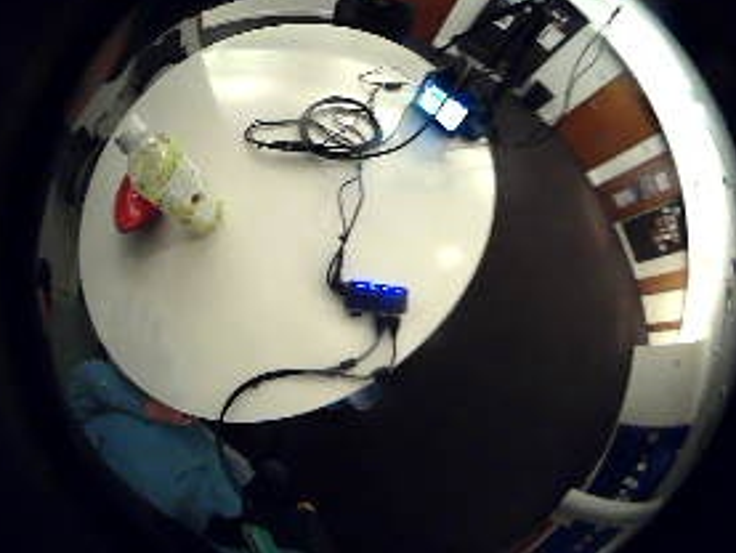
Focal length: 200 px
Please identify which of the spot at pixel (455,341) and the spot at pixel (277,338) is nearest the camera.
spot at pixel (277,338)

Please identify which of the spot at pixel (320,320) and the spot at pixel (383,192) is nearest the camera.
spot at pixel (320,320)

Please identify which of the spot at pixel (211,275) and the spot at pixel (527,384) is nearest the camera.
spot at pixel (211,275)

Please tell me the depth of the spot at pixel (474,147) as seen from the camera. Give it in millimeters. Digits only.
407

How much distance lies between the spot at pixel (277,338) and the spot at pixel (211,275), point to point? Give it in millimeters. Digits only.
142

